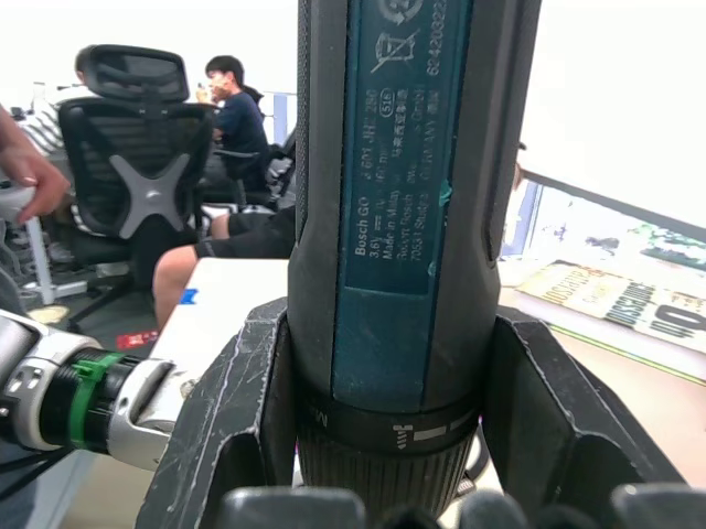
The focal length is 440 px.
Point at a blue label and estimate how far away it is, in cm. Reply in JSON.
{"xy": [408, 44], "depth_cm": 5.7}
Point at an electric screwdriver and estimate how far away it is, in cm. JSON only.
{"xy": [413, 83], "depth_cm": 5.8}
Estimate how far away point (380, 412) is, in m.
0.072
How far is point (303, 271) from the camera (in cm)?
7.0
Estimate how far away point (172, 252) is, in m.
1.224
